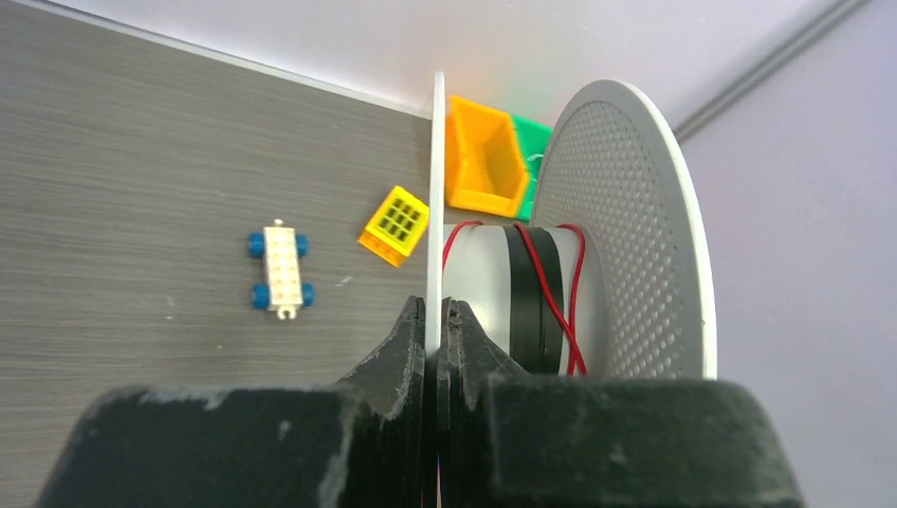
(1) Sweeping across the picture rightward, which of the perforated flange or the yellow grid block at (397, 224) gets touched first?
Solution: The yellow grid block
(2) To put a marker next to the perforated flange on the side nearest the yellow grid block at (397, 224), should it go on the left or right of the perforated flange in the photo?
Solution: Left
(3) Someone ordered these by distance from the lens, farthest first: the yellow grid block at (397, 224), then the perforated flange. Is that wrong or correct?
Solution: Correct
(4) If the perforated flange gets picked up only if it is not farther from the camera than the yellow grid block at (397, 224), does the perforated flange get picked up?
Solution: Yes
